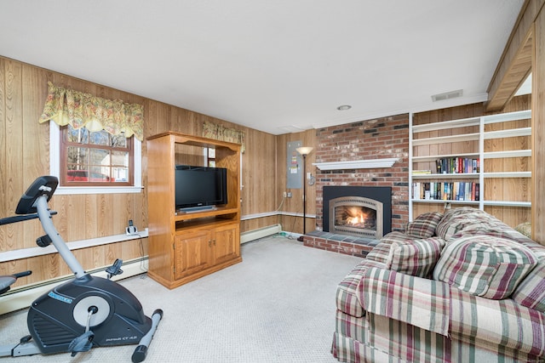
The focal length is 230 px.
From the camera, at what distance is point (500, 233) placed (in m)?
1.56

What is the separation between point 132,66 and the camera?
2301 mm

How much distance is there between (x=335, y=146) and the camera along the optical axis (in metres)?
4.45

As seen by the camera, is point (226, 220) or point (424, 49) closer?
point (424, 49)

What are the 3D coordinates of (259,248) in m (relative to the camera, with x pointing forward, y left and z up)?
(4.16, 0.24, -1.22)

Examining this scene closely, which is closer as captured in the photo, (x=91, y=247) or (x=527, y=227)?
(x=527, y=227)

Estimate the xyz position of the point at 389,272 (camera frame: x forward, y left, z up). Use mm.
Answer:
(1373, -702, -546)

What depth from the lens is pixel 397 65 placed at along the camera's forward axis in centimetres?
230

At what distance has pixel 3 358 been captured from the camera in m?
1.58

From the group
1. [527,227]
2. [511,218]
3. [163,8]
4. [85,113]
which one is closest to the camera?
[163,8]

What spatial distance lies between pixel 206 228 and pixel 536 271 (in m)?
2.86

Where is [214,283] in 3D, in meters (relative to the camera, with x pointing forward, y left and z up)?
(2.73, 0.70, -1.22)

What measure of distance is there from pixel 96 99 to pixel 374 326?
11.3 ft

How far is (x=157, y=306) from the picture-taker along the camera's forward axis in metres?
2.22

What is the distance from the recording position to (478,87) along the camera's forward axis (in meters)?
2.85

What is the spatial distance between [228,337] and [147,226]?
6.46ft

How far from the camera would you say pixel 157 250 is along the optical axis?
2828 mm

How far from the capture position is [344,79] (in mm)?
2584

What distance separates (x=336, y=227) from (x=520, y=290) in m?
3.36

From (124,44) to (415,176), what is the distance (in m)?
4.04

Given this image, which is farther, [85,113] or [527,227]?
[85,113]

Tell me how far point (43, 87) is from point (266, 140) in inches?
141

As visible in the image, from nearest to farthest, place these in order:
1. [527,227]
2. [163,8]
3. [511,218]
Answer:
[163,8]
[527,227]
[511,218]
